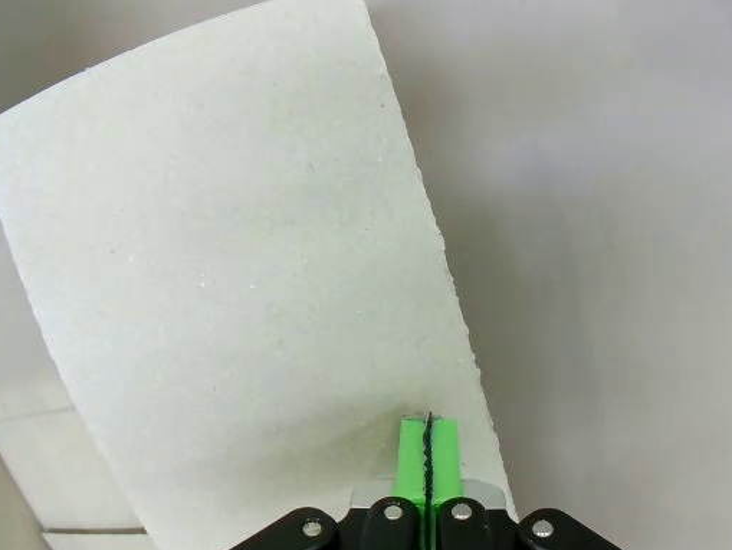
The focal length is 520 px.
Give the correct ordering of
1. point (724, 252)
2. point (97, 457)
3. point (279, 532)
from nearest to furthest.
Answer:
point (279, 532) < point (724, 252) < point (97, 457)

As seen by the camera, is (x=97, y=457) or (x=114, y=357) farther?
(x=97, y=457)

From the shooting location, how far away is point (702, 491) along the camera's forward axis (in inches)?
8.40

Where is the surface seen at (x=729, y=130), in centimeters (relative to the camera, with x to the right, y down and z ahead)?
(15.0, -6.3, 17.6)

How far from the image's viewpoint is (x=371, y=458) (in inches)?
5.73

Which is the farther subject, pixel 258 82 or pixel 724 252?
pixel 724 252

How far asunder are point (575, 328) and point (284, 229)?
142 millimetres

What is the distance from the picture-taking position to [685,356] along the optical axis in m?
0.203

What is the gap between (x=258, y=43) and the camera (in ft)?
0.394

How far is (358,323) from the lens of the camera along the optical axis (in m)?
0.136

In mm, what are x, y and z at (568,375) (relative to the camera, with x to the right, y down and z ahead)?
(90, 44, 218)

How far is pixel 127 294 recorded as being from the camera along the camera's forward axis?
0.134 metres

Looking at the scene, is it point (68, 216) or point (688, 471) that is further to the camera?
point (688, 471)

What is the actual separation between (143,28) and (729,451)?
35.9 centimetres

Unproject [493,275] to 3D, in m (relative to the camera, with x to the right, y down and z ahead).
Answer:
(0.054, 0.000, 0.217)

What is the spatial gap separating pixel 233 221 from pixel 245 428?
2.31 inches

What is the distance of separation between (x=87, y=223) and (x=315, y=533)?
9.9 centimetres

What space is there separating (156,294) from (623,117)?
0.596 ft

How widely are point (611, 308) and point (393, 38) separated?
0.478ft

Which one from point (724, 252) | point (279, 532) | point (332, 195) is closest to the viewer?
point (279, 532)

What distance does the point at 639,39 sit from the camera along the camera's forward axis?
0.178 m

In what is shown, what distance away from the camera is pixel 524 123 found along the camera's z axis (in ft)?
0.653

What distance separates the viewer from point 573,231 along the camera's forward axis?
204mm
